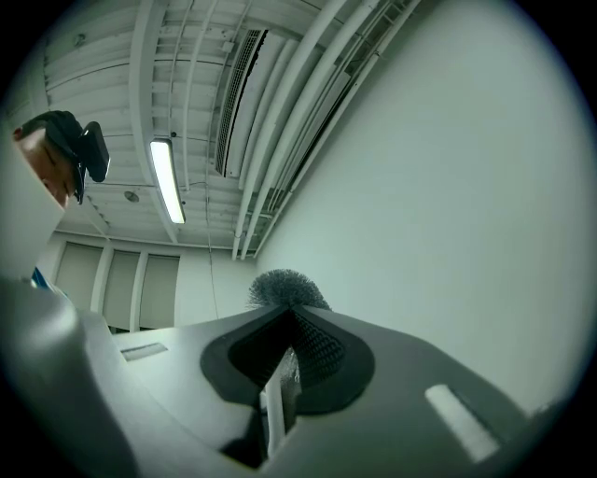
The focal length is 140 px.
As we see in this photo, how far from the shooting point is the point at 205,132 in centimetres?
103.7

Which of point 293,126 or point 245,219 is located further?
point 245,219

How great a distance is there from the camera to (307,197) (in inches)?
51.14

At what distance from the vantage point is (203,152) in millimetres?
1213

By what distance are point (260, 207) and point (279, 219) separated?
0.331 meters

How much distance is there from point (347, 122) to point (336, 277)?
3.711ft

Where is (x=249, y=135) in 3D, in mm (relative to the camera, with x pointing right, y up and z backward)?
(-403, 843, -1016)

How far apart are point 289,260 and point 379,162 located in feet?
3.939

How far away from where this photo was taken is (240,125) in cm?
93.0

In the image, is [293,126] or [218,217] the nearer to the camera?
[293,126]

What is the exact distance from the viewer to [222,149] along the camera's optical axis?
1.053 meters

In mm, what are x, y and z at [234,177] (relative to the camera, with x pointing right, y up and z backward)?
(-776, 715, -1597)

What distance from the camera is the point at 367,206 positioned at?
2.397 feet

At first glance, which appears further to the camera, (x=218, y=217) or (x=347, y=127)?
(x=218, y=217)

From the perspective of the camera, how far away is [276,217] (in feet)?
5.799

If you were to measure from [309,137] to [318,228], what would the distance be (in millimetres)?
791

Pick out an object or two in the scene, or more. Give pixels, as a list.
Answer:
- bristles [285,285]
- white handle [275,405]

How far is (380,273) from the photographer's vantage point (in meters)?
0.626
